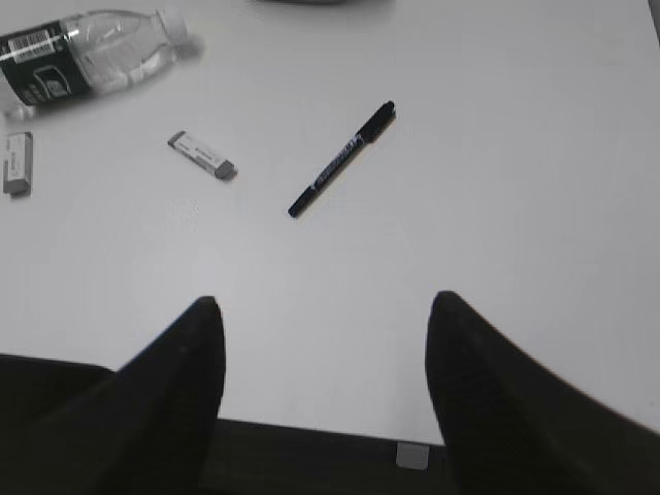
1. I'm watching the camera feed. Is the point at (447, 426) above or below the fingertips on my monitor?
Below.
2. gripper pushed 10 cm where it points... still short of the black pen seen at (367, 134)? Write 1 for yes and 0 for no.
1
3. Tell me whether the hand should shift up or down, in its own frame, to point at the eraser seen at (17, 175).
Down.
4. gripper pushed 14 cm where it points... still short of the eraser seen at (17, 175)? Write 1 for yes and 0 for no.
1
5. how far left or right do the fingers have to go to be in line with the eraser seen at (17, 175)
Left: 234 mm.
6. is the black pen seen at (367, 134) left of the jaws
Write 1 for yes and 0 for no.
0
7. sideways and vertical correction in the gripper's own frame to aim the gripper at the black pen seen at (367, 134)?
Right: 39 mm and down: 29 mm.
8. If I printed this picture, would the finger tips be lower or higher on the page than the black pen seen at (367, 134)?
Lower.
